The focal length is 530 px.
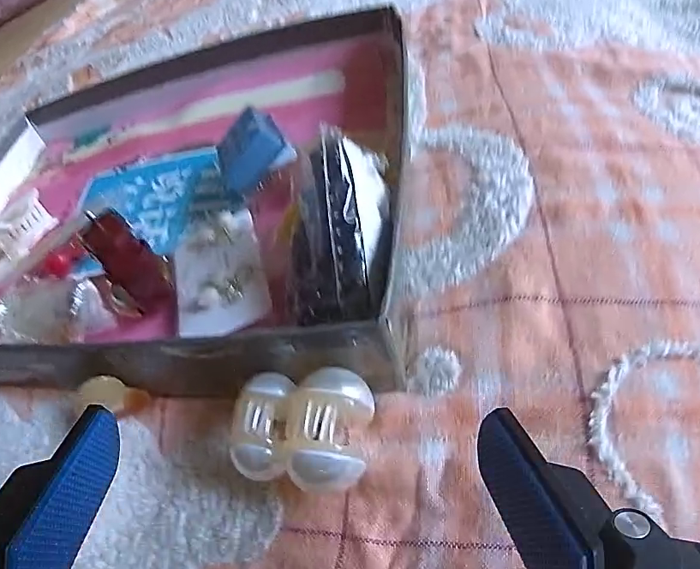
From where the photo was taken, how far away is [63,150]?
0.356 metres

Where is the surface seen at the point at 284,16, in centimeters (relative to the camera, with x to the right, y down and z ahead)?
(-5.2, -23.2, 41.3)

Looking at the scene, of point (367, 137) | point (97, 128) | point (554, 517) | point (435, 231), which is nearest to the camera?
point (554, 517)

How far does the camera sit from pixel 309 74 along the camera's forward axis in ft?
1.017

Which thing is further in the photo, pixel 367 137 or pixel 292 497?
pixel 367 137

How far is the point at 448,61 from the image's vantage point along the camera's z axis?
291 millimetres

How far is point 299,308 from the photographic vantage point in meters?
0.171

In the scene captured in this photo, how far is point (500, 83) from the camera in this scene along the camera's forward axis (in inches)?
10.15

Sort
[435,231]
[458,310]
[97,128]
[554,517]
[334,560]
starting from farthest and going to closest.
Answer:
[97,128] > [435,231] > [458,310] > [334,560] > [554,517]

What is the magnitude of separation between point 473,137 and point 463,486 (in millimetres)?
157

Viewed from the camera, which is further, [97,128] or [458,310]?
[97,128]

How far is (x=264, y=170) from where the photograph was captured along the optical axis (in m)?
0.223

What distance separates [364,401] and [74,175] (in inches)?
11.15

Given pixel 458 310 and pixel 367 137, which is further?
pixel 367 137

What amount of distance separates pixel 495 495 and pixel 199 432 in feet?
0.386

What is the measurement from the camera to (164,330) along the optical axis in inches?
8.18

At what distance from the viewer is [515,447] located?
100mm

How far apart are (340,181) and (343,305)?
4.0cm

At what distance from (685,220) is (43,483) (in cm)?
21.4

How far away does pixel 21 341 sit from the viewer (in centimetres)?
20.5

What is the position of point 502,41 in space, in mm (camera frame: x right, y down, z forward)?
(96, -147, 290)

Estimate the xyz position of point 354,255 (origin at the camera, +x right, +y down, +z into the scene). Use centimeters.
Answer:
(0.1, -0.9, 16.4)

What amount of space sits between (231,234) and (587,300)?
14.4 centimetres
